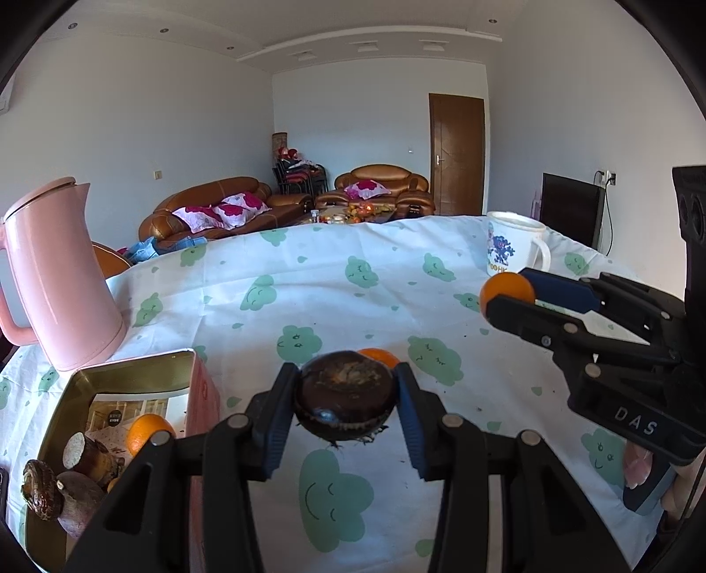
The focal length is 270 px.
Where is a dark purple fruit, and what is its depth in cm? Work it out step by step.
Pixel: (347, 392)
Endpoints: (300, 378), (388, 416)
Span in the image = √((388 − 300)² + (416 − 378)²) = 96 px
Real span ≈ 3.6 cm
Depth = focal length × real span ÷ span in the image = 270 × 3.6 ÷ 96 = 10.1 cm
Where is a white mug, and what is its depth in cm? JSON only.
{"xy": [516, 241], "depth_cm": 31.9}
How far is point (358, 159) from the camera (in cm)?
382.9
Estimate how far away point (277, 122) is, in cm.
378.4
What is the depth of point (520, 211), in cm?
253.3
